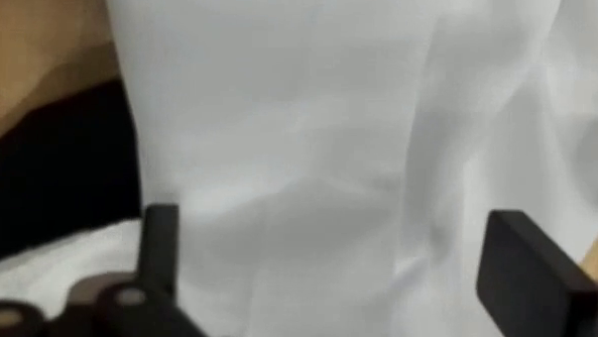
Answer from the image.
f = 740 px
Input: I'd like the distance from the camera to the point at <7, 306>. Answer in inches. A rough figure will do. Spell it out.
Output: four inches
Input: Say the depth of the point at <389, 237>. Answer in inches. A rough figure will do. Spell it out.
Output: eight inches
Input: Compute the depth of the point at <530, 300> in camera coordinates. Answer in inches. A rough figure will do. Spell it out.
Output: six inches
Input: Check whether the distance from the camera to the point at <587, 58> is below 20 inches.
Output: yes
Input: What's the camera depth reading for the point at <561, 288>? Answer in inches. A rough figure will do. Spell it out.
Output: five inches
Input: Estimate depth: the point at <204, 122>. Answer in inches. A rough figure will do. Spell it out.
Output: seven inches
